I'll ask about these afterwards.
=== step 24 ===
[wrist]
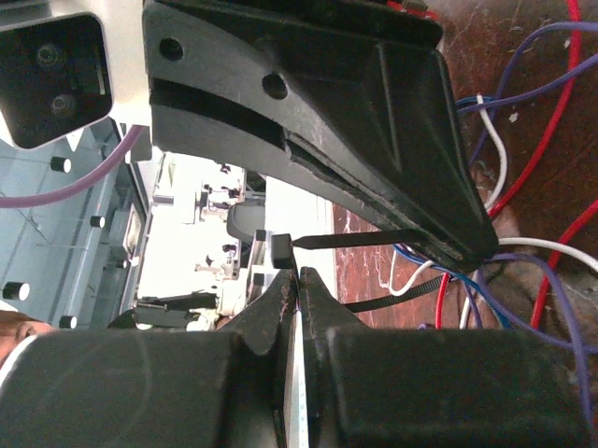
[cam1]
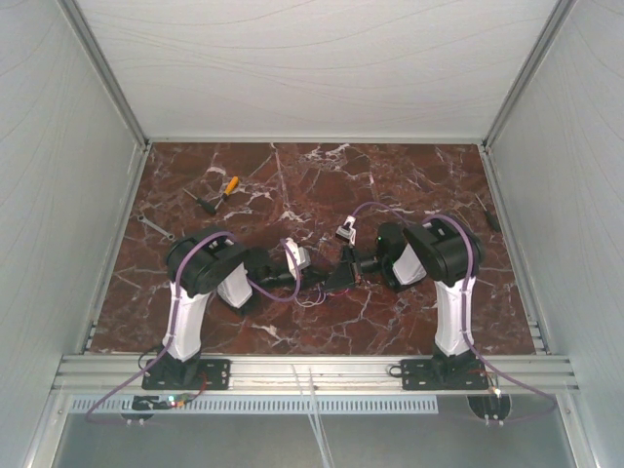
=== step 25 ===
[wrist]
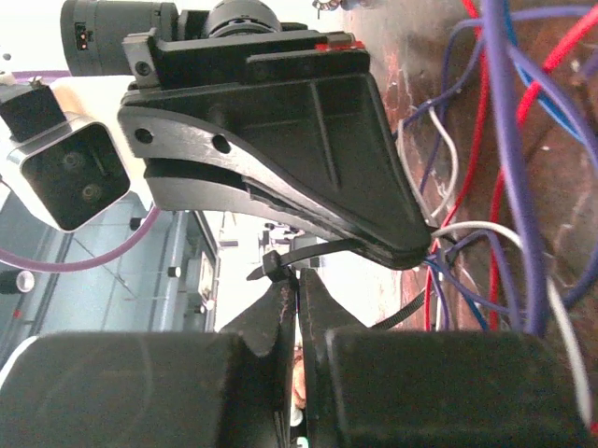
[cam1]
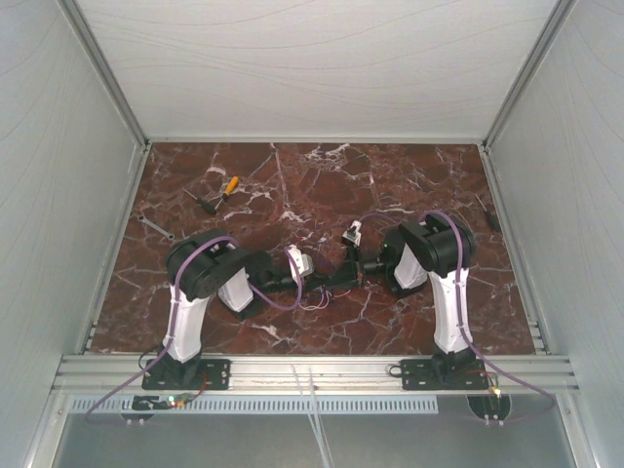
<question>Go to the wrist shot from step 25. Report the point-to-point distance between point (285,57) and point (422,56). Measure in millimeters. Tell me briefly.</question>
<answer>Roughly 62 millimeters.</answer>
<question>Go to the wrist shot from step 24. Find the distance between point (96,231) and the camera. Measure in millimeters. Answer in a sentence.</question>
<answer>The camera is 3987 millimeters from point (96,231).</answer>
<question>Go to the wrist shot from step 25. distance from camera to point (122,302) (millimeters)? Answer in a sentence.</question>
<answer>I'd say 3695 millimeters.</answer>
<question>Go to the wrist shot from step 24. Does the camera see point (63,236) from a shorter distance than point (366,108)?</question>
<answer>No.</answer>
